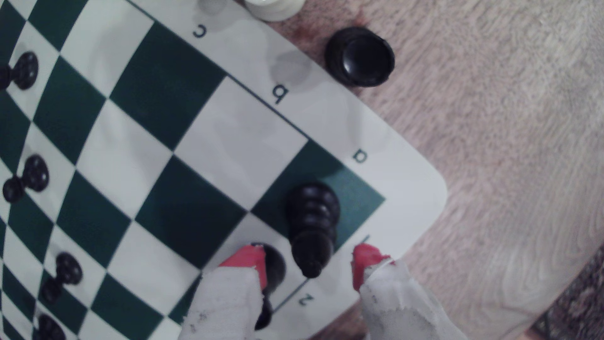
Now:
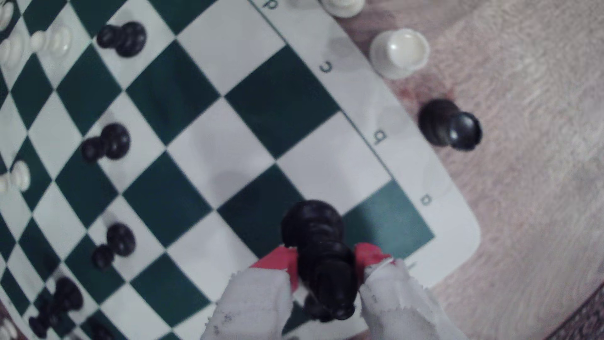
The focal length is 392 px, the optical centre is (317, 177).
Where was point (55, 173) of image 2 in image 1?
[6, 216]
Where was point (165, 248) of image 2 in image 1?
[106, 269]
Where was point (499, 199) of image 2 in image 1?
[462, 135]
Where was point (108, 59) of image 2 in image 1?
[15, 96]
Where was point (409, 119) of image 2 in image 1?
[312, 62]
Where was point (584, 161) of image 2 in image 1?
[567, 68]
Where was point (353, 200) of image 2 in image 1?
[270, 175]
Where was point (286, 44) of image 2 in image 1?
[154, 22]
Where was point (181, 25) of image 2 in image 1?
[62, 39]
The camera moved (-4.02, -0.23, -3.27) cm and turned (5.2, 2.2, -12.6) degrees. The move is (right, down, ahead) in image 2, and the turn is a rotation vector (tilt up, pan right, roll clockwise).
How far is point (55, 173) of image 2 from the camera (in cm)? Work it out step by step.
Match in image 1: (6, 216)
Lens distortion: too large to triangulate
Depth ≈ 17.5 cm
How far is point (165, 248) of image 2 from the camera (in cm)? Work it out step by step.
Match in image 1: (106, 269)
Lens distortion: too large to triangulate
Depth ≈ 18.3 cm
